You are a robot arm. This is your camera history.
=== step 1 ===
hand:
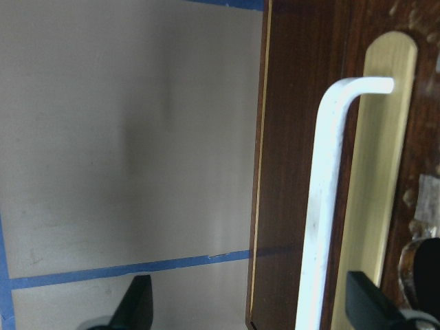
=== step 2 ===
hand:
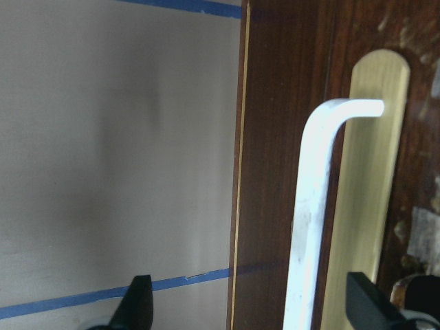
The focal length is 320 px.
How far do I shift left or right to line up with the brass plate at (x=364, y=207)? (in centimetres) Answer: right: 5.8 cm
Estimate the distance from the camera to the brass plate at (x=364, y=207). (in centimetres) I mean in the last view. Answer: ~15.6 cm
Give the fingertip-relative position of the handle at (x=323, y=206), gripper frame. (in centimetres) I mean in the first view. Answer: right: 3.8 cm, then up: 3.8 cm, then forward: 0.0 cm
